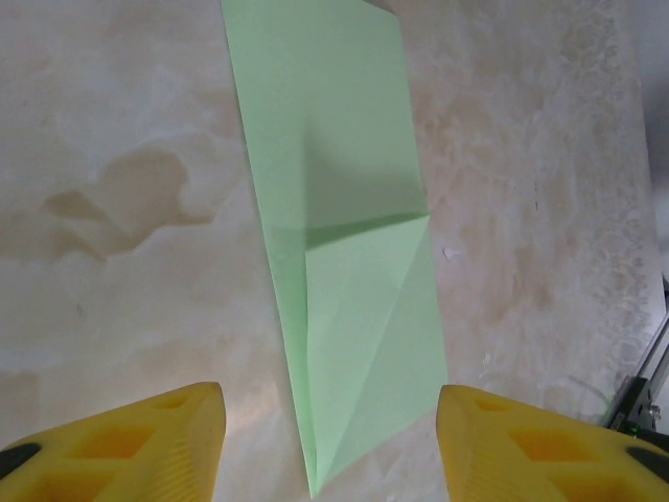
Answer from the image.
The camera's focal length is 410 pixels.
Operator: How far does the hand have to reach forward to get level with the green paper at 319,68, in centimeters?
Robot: 11.6 cm forward.
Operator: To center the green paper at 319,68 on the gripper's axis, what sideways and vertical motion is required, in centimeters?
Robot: 0.5 cm left, 6.7 cm up.
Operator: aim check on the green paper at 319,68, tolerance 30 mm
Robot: nope
